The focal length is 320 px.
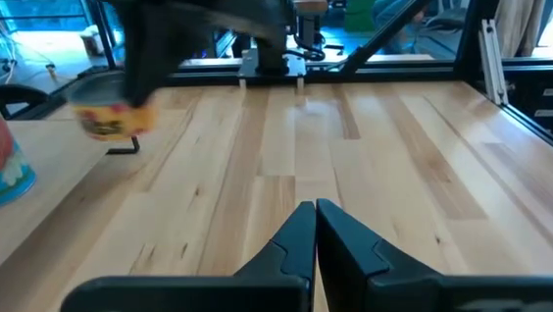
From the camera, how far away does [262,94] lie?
55.7 centimetres

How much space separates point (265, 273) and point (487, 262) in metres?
0.26

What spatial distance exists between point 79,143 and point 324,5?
5.052 feet

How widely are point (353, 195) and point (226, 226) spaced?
128mm

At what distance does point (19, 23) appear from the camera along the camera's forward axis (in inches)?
151.86

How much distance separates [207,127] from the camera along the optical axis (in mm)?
460

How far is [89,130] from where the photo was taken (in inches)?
9.87

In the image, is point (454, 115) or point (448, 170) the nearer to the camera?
point (448, 170)

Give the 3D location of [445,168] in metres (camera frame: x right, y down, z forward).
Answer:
(0.191, 0.014, 0.353)

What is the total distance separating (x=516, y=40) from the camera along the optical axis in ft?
5.19

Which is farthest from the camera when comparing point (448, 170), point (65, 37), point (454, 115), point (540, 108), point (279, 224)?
point (65, 37)

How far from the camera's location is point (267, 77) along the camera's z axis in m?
0.58

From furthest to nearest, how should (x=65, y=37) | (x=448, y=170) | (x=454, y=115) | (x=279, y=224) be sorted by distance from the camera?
(x=65, y=37), (x=454, y=115), (x=448, y=170), (x=279, y=224)

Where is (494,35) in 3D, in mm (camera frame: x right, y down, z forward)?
(363, -200, 517)

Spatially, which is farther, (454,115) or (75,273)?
(454,115)

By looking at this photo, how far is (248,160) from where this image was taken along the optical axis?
382 millimetres

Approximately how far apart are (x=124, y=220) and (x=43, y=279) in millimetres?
74

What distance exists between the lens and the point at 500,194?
12.21 inches

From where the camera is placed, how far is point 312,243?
73 mm

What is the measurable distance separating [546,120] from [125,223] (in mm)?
737

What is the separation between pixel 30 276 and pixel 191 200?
138mm

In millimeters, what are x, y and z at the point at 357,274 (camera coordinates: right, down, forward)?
(16, 24, 63)
